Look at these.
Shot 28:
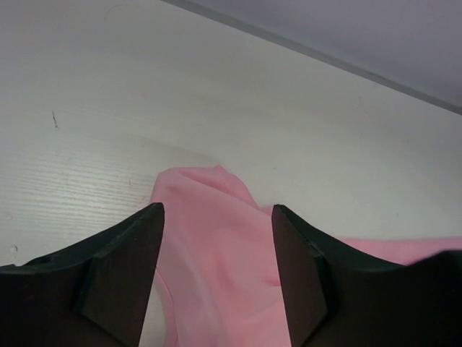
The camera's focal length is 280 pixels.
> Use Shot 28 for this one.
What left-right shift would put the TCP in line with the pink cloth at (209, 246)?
0.5 inches to the left
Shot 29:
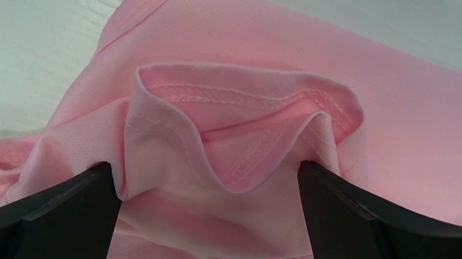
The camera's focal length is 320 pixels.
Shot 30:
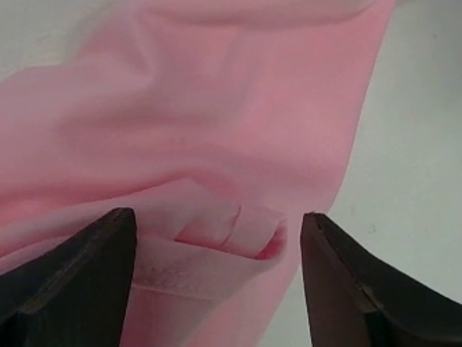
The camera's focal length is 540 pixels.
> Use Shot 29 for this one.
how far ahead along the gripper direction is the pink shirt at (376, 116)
1.2 inches
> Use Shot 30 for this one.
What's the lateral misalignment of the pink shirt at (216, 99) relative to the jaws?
0.1 inches to the left
